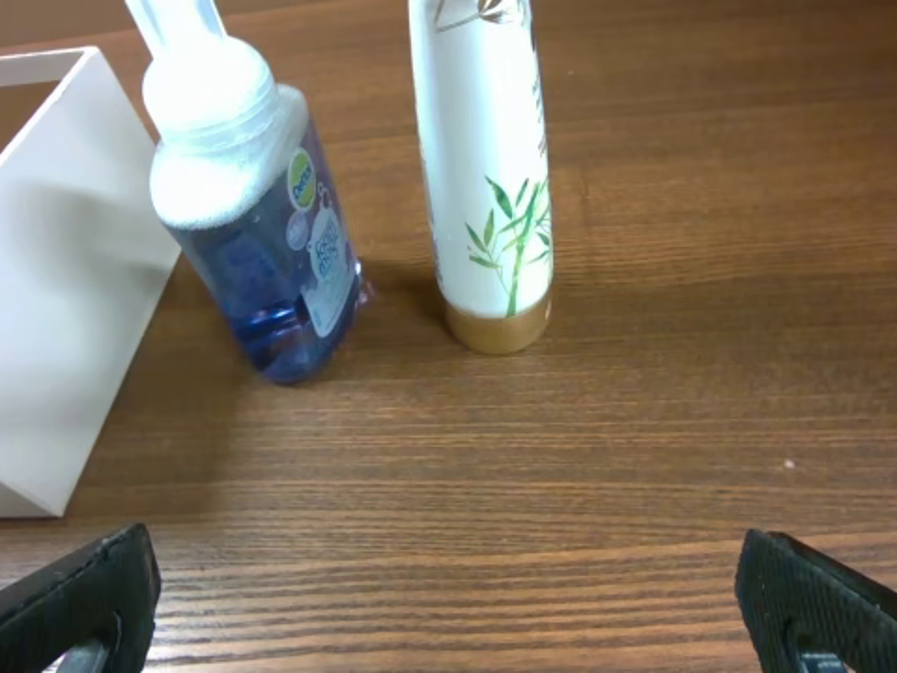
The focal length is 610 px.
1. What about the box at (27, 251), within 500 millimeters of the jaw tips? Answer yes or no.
Yes
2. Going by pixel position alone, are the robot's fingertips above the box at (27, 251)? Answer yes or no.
No
